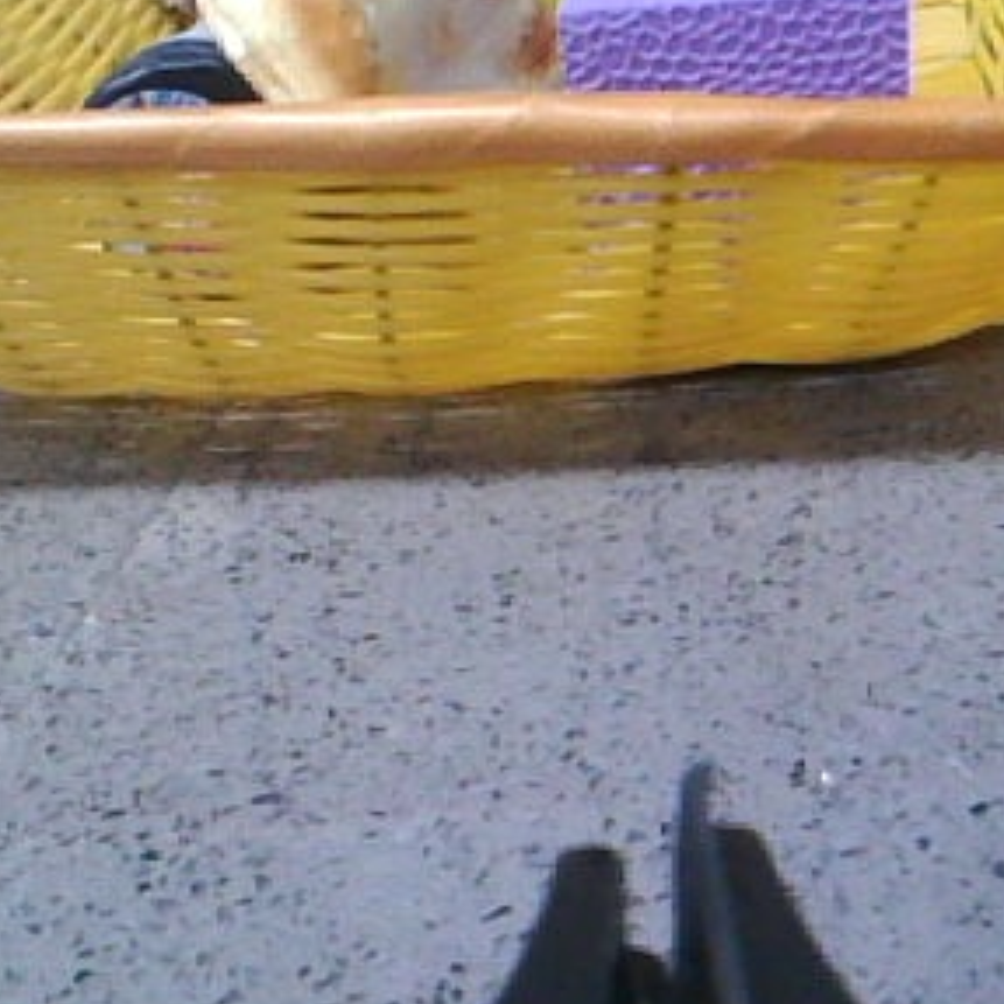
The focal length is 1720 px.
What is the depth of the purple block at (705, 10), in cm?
29.0
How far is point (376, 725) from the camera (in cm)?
24.1
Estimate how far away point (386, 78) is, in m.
0.31
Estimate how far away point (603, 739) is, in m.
0.24
